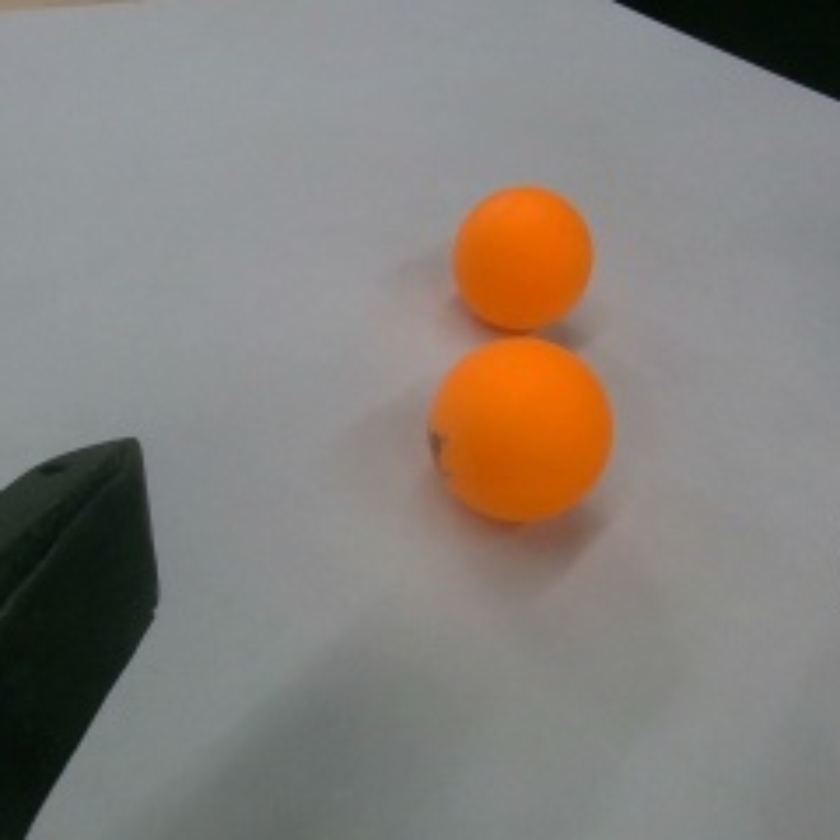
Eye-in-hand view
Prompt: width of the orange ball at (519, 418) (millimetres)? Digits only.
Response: 37

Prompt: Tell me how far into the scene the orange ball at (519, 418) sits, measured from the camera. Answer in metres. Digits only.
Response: 0.150

